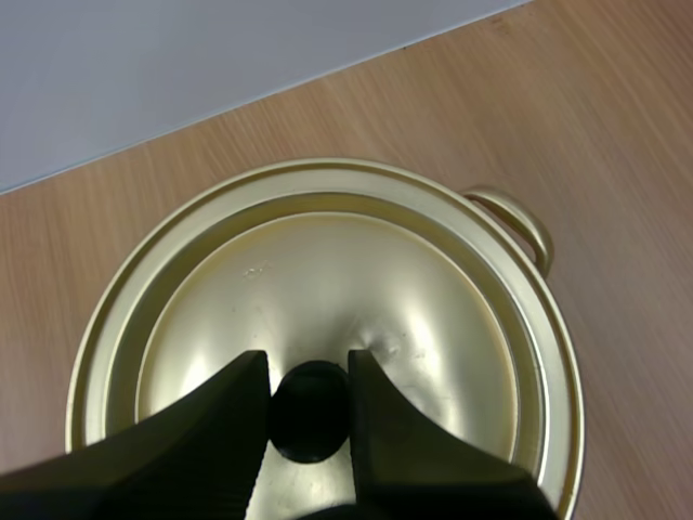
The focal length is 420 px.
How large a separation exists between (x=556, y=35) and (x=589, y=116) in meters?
0.066

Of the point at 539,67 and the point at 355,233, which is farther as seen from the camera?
the point at 539,67

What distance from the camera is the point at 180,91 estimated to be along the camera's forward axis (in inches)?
10.68

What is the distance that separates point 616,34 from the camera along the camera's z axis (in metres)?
0.288

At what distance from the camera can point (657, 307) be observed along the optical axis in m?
0.240

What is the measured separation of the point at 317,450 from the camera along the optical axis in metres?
0.120

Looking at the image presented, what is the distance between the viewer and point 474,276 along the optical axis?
149 millimetres

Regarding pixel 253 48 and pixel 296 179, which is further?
pixel 253 48

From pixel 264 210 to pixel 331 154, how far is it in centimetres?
12.7

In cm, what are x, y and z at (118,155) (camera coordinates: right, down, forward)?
(-16.0, -7.0, 28.3)

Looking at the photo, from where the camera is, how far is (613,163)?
0.264m

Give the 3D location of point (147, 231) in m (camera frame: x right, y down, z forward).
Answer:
(-0.131, -0.017, 0.266)

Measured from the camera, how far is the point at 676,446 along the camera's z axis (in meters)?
0.220

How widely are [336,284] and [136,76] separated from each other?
222mm

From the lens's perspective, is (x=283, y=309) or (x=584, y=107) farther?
(x=584, y=107)

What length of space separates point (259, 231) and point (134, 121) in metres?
0.173

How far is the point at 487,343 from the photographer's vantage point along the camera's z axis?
14.8 centimetres

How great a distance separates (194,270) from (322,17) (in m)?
0.188

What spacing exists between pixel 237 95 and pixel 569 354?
24.9 centimetres

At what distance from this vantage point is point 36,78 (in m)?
0.276

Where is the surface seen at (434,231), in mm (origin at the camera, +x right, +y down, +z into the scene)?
(29, -10, 151)
